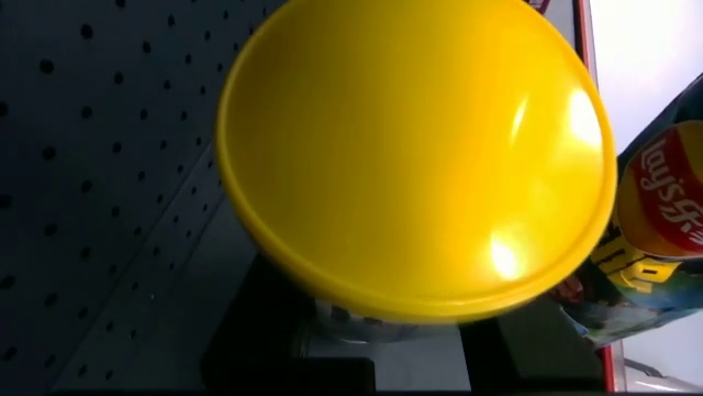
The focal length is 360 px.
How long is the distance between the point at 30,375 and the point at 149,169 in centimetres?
11.9

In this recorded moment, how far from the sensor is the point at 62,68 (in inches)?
6.21

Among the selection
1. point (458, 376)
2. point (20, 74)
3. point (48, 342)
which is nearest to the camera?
point (20, 74)

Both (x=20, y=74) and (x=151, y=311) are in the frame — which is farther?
(x=151, y=311)

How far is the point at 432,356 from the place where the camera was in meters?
0.237

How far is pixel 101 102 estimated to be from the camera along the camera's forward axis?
178 millimetres

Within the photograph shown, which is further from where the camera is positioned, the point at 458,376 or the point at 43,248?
the point at 458,376

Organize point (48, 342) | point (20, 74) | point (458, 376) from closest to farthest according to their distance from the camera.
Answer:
1. point (20, 74)
2. point (48, 342)
3. point (458, 376)

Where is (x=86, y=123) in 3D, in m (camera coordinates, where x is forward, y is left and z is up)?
(0.175, 0.130, 0.039)

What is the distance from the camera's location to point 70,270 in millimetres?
185

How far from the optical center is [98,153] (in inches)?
7.31

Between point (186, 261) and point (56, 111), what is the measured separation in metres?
0.136

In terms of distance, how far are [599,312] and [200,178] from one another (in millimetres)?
256

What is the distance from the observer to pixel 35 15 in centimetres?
14.8

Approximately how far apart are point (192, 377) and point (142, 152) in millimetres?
147

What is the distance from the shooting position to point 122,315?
221 mm

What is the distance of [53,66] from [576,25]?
0.502 meters

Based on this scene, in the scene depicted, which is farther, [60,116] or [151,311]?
[151,311]

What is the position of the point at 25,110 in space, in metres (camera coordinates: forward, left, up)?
(0.151, 0.138, 0.040)

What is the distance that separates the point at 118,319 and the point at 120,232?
56 millimetres

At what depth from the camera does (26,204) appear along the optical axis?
0.527 feet

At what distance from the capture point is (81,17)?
0.532 ft

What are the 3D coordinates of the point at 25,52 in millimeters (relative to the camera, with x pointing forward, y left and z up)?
(147, 134, 63)
